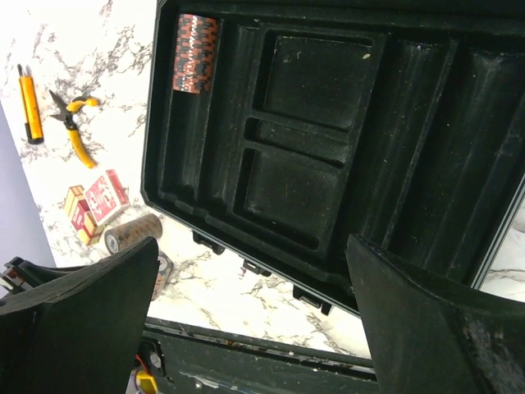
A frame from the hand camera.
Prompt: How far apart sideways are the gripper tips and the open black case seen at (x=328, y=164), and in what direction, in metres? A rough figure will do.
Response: Right by 0.06 metres.

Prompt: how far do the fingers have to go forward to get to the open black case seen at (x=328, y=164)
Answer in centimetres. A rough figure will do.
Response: 11 centimetres.

